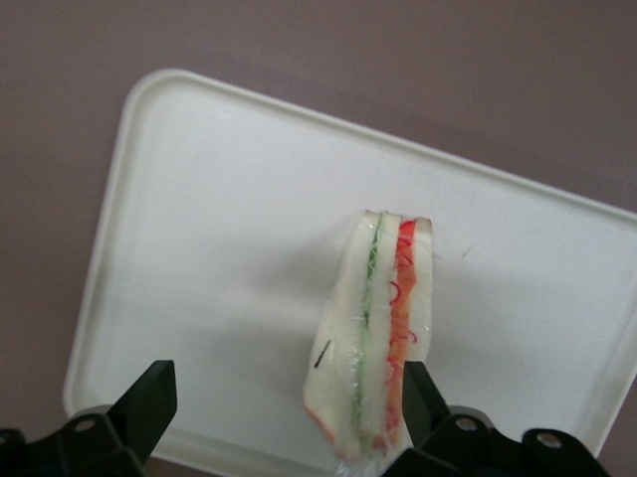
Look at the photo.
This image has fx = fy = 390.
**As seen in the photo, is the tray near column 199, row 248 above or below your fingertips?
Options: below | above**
above

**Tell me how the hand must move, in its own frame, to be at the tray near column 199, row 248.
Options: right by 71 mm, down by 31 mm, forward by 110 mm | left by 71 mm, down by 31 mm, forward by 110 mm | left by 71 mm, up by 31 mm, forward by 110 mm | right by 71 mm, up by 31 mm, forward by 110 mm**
left by 71 mm, up by 31 mm, forward by 110 mm

